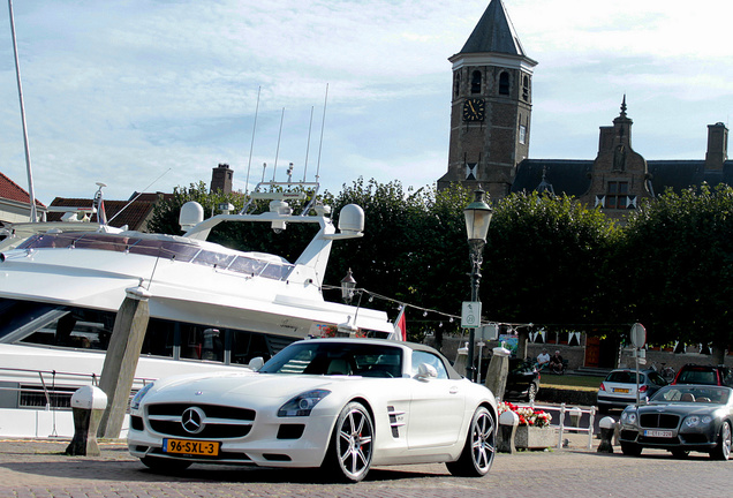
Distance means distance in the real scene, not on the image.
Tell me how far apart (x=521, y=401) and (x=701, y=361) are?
101 feet

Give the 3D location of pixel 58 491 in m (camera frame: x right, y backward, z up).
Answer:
(-2.11, -6.36, -1.66)

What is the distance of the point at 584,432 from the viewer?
25.0m

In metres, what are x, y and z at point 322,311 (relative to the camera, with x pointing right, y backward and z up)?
(-1.01, -21.23, -1.43)

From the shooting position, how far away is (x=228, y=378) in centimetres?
834

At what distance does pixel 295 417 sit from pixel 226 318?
11415mm

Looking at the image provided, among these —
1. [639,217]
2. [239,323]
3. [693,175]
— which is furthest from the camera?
[693,175]

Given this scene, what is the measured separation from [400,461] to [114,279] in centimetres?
1005

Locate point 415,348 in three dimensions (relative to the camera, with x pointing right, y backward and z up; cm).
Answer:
(52, -986, -105)

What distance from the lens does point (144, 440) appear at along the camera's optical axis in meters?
7.89

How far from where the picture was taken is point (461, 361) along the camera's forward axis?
82.0ft

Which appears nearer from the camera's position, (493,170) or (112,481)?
(112,481)

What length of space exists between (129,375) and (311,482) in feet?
15.5

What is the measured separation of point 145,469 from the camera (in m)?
8.27

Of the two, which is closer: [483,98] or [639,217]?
[639,217]

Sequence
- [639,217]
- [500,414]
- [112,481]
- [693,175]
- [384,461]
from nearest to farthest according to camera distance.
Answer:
[112,481]
[384,461]
[500,414]
[639,217]
[693,175]

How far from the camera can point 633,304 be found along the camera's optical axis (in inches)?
1639

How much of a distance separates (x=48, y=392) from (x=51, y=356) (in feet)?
3.31

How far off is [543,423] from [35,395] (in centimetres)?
874

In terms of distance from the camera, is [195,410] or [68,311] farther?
[68,311]

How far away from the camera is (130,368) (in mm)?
11930

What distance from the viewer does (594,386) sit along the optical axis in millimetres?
40625

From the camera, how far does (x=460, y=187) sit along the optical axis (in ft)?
162
